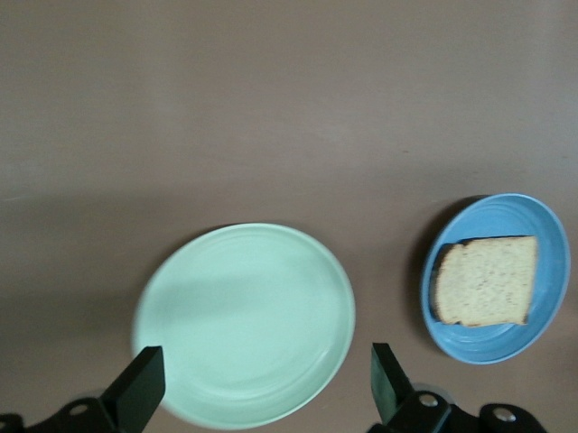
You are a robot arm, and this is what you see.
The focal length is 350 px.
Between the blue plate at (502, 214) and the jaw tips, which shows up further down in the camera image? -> The jaw tips
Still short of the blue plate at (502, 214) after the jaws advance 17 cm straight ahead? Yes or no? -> Yes
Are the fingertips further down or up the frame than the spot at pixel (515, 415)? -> Up
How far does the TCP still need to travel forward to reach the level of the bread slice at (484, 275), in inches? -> Approximately 8.7 in
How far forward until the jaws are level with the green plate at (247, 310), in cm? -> Approximately 17.1 cm
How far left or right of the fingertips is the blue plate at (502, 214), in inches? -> Right 9.8 in
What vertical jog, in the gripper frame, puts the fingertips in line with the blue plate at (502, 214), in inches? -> Up 1.9 in
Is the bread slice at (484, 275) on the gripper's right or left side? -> Right
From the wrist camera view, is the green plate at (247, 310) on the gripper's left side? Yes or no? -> Yes
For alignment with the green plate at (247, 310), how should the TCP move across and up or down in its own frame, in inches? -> Left 1.3 in; down 1.6 in
